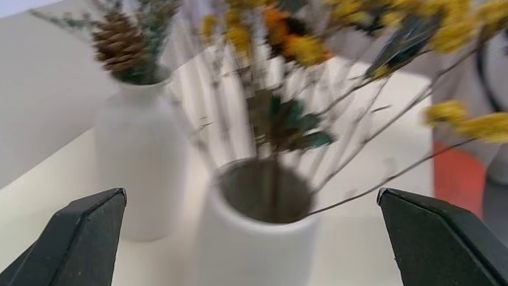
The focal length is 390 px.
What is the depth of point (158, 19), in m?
0.257
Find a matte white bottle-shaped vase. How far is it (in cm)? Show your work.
Position in the image: (140, 139)
Edge pixels: (97, 161), (185, 151)
Size in pixels = √((185 - 97)² + (161 - 151)²) = 89 px
Actual size ≈ 7.0 cm
Distance = focal length · actual size / size in pixels = 390 · 7.0 / 89 = 30.7 cm
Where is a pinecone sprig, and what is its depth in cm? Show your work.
Position in the image: (118, 41)
Edge pixels: (99, 22), (133, 65)
Size in pixels = √((133 - 99)² + (65 - 22)²) = 55 px
Actual size ≈ 3.6 cm
Distance = focal length · actual size / size in pixels = 390 · 3.6 / 55 = 25.5 cm
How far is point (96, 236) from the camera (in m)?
0.081
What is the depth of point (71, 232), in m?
0.073
